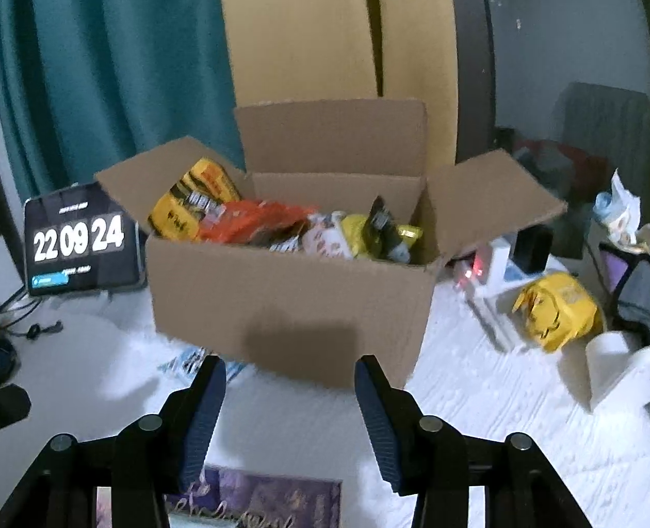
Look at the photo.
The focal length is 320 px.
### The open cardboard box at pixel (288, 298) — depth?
approximately 0.249 m

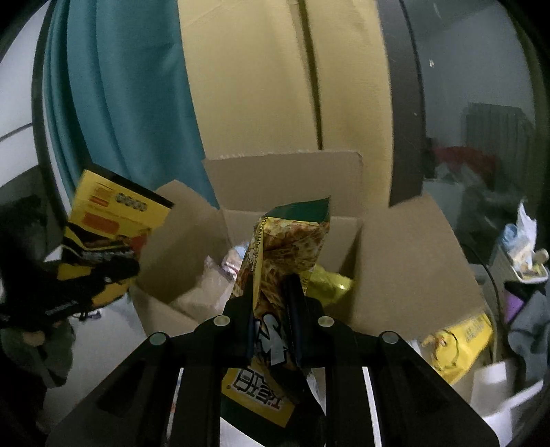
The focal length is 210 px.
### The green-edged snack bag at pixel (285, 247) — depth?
approximately 0.102 m

